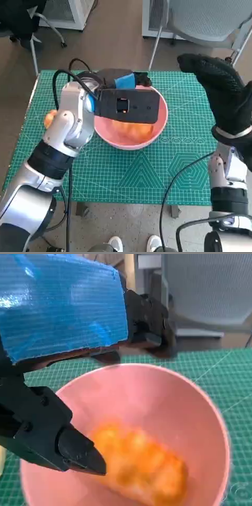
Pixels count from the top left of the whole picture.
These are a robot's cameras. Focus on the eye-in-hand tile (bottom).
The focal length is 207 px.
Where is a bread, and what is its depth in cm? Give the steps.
Pixel: (140, 469)
Edges: (93, 440), (185, 492)
Span in pixels = sqrt((185 - 93)**2 + (492 - 440)**2) = 106 px
Actual span ~ 11.1 cm
Distance from the camera = focal length * actual span / span in pixels = 207 * 11.1 / 106 = 21.7 cm
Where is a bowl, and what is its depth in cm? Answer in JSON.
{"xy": [203, 417], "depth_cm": 22.1}
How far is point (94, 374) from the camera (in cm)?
27.1
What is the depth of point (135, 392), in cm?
29.4
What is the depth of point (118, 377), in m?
0.283
